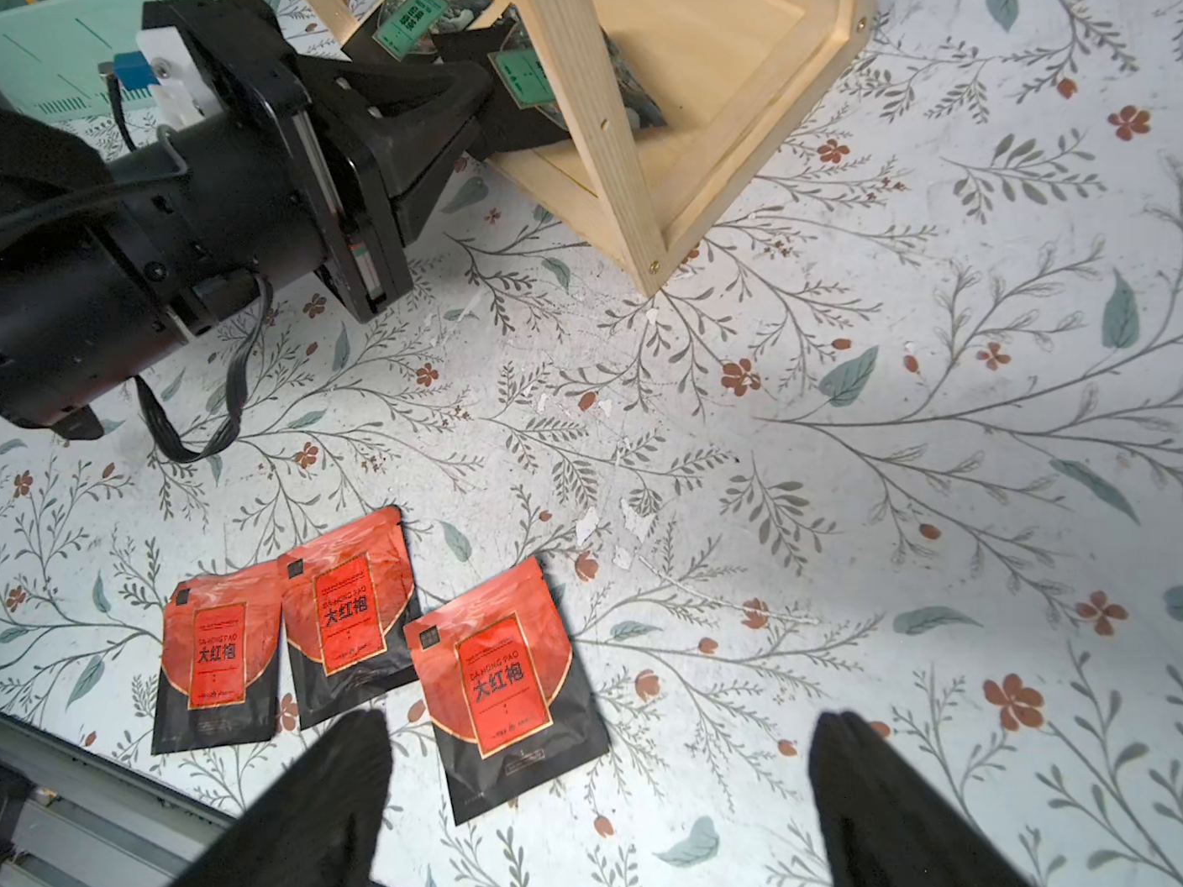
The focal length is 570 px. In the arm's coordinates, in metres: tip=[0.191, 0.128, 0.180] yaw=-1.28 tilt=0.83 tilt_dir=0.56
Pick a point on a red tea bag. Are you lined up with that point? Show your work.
Red tea bag: pixel (223, 611)
Spot straight below the gripper: (714, 669)
Error right in the picture: about -0.277 m
Error up in the picture: about 0.020 m
Picture right, in the arm's axes = (cos(yaw), sin(yaw)) = (cos(-1.28), sin(-1.28)) = (0.287, -0.958)
Picture up, in the arm's axes = (-sin(yaw), cos(yaw)) = (0.958, 0.287)
Move = error right * picture right + error up * picture up = -0.277 * (0.287, -0.958) + 0.020 * (0.958, 0.287) = (-0.060, 0.271) m
New position = tip + move = (0.191, 0.128) + (-0.060, 0.271) = (0.131, 0.399) m
Length of the move = sqrt((-0.060)^2 + 0.271^2) = 0.278 m
Lined up (within 0.02 m)? 0.278 >= 0.02, so no
